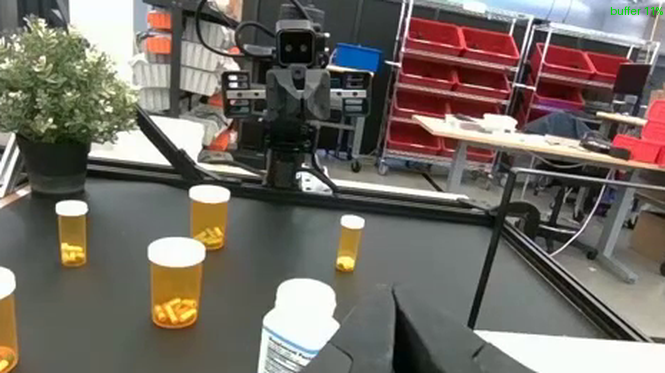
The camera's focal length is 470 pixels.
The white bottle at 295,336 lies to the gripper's left.
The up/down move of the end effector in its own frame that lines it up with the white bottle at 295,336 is 0.120m down.
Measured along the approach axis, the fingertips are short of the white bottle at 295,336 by 0.161m.
